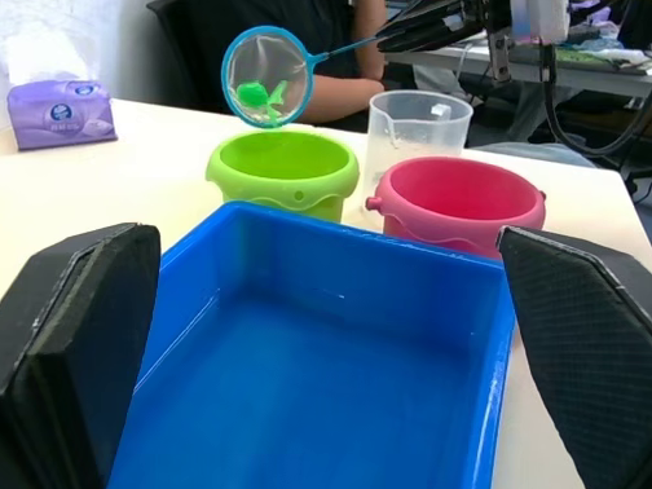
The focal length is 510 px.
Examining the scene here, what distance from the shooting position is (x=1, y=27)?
62.1 centimetres

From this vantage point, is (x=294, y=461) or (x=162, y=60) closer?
(x=294, y=461)

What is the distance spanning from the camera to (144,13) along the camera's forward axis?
2.841ft

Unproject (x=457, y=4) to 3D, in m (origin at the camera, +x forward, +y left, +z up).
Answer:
(0.330, -0.084, 0.154)

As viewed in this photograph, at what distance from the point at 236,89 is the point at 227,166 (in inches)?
2.86

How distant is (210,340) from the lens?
306 mm

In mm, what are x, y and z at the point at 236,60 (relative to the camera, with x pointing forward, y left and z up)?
(372, 67, 135)

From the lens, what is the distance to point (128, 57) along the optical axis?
850mm

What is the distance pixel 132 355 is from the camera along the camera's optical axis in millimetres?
78

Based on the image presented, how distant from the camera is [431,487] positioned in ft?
0.735

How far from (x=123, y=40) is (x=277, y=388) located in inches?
30.06

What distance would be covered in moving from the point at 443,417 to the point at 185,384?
14.0 cm

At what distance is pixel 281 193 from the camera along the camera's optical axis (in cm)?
33.8

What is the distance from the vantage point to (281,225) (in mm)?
325

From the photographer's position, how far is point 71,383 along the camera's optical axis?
0.057 meters

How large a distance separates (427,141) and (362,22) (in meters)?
0.797

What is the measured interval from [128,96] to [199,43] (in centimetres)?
15.7

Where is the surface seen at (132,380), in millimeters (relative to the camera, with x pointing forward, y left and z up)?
(78, 31, -22)

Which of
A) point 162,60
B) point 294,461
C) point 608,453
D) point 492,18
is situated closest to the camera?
point 608,453

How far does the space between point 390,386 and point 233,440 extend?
9.2 centimetres

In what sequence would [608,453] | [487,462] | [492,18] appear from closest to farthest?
[608,453]
[487,462]
[492,18]

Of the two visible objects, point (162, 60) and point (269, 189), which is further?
point (162, 60)

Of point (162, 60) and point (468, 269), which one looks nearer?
point (468, 269)
